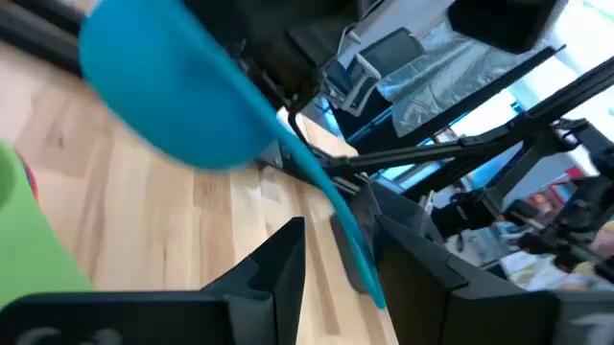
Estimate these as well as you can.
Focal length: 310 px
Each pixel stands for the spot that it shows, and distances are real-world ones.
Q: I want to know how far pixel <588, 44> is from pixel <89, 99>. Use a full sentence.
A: The segment joining pixel <588, 44> and pixel <89, 99> has a length of 99.0 in.
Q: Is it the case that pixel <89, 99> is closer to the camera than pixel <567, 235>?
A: Yes
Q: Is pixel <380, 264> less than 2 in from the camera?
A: No
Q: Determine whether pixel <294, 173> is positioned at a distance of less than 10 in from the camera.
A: No
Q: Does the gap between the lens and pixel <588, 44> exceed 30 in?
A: Yes
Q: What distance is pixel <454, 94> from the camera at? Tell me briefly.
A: By my estimate, pixel <454, 94> is 61.6 in from the camera.
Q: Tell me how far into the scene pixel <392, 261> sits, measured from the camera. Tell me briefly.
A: The camera sees pixel <392, 261> at a depth of 3.4 in.
